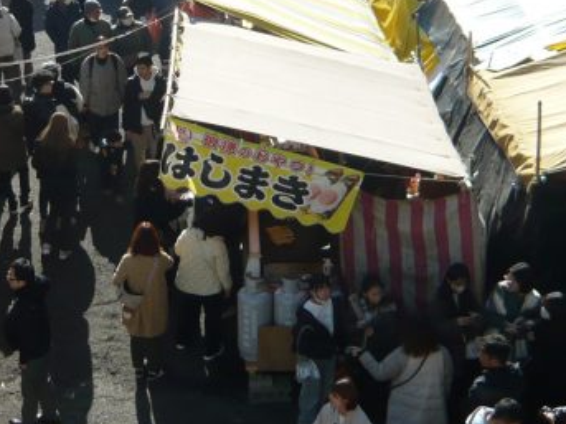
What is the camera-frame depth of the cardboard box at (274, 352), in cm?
774.2
